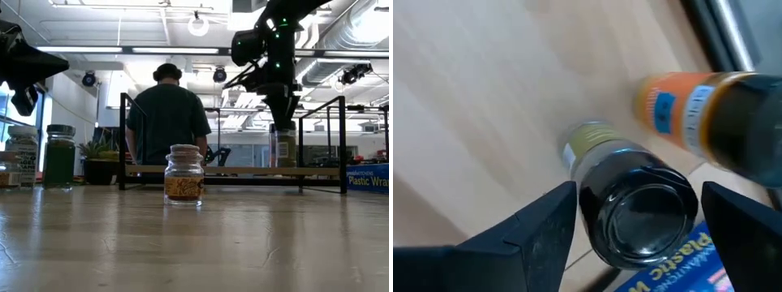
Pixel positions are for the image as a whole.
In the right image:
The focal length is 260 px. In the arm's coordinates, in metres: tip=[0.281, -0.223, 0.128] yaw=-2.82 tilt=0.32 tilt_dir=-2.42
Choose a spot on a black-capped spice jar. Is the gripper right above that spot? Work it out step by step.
Black-capped spice jar: pixel (637, 212)
Spot straight below the gripper: (641, 191)
Error right in the picture ≈ -0.008 m
Error up in the picture ≈ -0.002 m
Picture right, in the arm's axes = (cos(yaw), sin(yaw)) = (cos(-2.82), sin(-2.82)) = (-0.949, -0.316)
Picture up, in the arm's axes = (-sin(yaw), cos(yaw)) = (0.316, -0.949)
Move = error right × picture right + error up × picture up = -0.008 × (-0.949, -0.316) + (-0.002) × (0.316, -0.949) = (0.007, 0.004) m
Target = tip + move = (0.281, -0.223) + (0.007, 0.004) = (0.288, -0.219) m
Distance to move = √(0.007² + 0.004²) = 0.008 m
Lined up (within 0.02 m)? 0.008 < 0.02, so yes
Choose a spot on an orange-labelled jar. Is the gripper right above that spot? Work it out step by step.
Orange-labelled jar: pixel (707, 113)
Spot straight below the gripper: (641, 191)
Error right in the picture ≈ 0.035 m
Error up in the picture ≈ 0.030 m
Picture right, in the arm's axes = (cos(yaw), sin(yaw)) = (cos(-2.82), sin(-2.82)) = (-0.949, -0.316)
Picture up, in the arm's axes = (-sin(yaw), cos(yaw)) = (0.316, -0.949)
Move = error right × picture right + error up × picture up = 0.035 × (-0.949, -0.316) + 0.030 × (0.316, -0.949) = (-0.024, -0.040) m
Target = tip + move = (0.281, -0.223) + (-0.024, -0.040) = (0.257, -0.263) m
Distance to move = √((-0.024)² + (-0.040)²) = 0.047 m
Lined up (within 0.02 m)? 0.047 ≥ 0.02, so no
